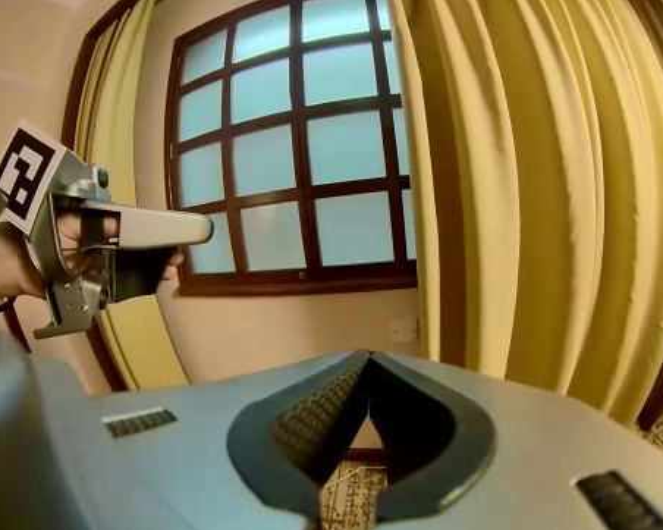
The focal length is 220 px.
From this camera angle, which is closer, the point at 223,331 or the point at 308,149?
the point at 308,149

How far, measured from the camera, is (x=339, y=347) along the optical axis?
0.76 meters

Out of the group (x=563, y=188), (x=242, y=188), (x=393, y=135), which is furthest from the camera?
(x=242, y=188)

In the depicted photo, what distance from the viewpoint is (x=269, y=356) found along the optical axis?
846 mm

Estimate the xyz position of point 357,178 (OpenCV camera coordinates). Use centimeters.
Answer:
(7.2, -25.7, 62.1)

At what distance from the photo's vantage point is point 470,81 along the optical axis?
0.33 metres

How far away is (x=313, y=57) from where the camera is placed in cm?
54.6

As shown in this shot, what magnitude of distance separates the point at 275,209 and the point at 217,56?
0.68 metres

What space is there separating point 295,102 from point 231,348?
3.109 ft

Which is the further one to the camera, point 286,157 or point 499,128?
point 286,157

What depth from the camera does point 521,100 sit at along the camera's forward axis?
32.2 cm

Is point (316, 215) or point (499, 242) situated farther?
point (316, 215)

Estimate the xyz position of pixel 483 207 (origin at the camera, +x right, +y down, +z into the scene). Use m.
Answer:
(0.321, -0.117, 0.389)

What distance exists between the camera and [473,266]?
17.06 inches

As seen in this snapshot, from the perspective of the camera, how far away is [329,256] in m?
0.70

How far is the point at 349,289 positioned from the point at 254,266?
34.8 centimetres

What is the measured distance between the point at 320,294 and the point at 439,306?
14.58 inches

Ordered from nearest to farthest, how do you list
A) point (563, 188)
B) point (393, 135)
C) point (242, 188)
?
point (563, 188) < point (393, 135) < point (242, 188)

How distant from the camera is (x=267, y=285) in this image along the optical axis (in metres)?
0.76

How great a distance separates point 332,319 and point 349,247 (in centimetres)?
24.8

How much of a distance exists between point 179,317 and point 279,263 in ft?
1.92

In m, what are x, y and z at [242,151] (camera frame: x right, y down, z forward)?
(-0.313, -0.372, 0.683)

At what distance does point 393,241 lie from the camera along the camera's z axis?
642mm
